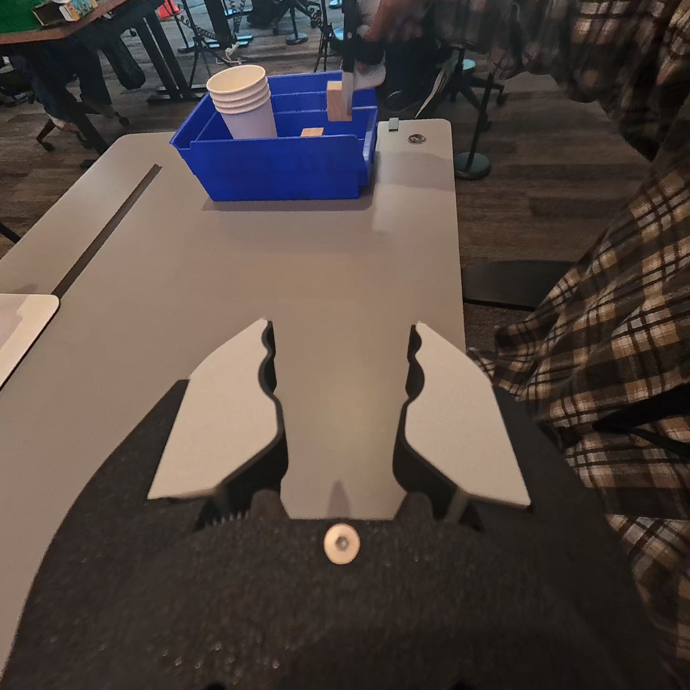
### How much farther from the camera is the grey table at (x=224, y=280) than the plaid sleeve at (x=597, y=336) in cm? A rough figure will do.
13 cm.

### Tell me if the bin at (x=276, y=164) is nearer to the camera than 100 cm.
Yes.

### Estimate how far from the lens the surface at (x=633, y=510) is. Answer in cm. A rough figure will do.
22 cm.

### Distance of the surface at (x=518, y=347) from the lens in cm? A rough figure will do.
43 cm.

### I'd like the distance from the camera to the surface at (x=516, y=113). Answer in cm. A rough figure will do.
194 cm.

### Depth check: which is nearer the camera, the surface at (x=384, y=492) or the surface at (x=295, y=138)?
The surface at (x=384, y=492).

